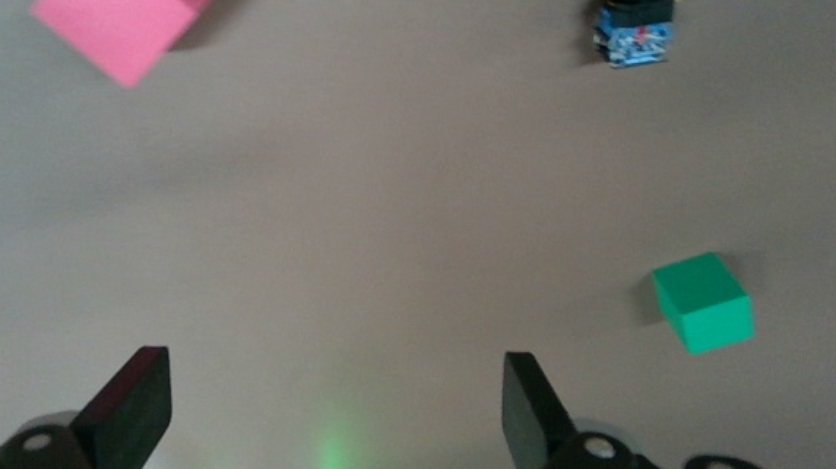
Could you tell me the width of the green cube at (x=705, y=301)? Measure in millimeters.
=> around 57 mm
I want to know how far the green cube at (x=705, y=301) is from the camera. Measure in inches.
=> around 16.4 in
